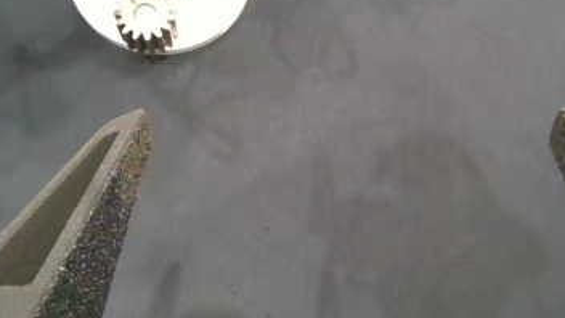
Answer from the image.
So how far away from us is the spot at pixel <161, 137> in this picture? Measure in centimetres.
37.5 centimetres
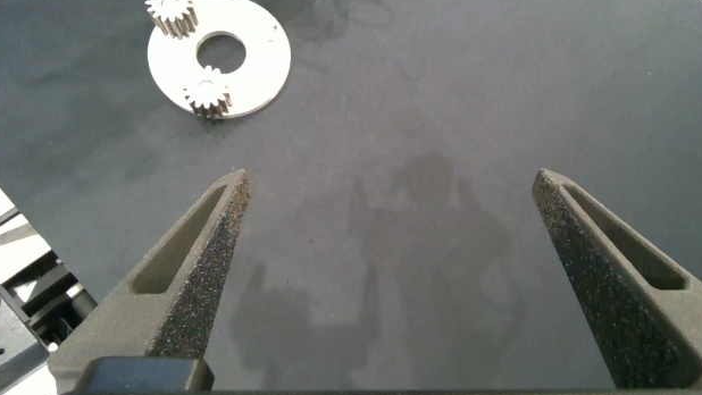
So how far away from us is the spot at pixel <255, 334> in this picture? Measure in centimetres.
33.1 centimetres
